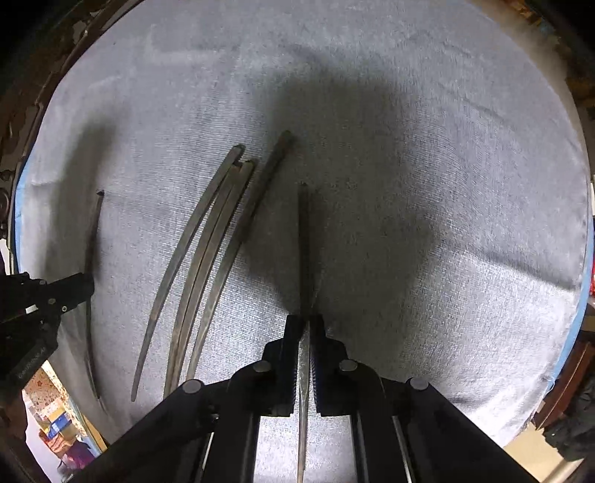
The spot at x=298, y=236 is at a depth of 0.14 m.
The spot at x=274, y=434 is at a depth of 0.16 m.
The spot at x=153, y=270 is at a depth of 0.15 m.
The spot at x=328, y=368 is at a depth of 0.08 m.
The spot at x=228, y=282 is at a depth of 0.14 m.
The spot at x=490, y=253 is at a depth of 0.13 m.
